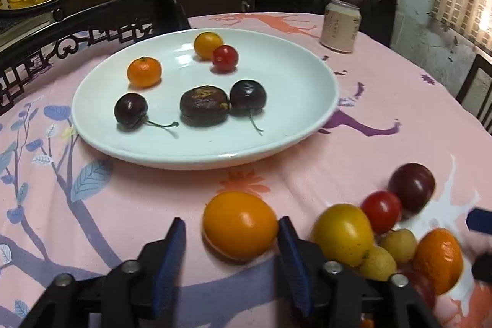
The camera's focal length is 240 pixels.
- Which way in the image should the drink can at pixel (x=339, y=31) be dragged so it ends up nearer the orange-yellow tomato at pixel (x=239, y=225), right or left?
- left
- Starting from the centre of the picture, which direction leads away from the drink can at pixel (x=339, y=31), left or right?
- left
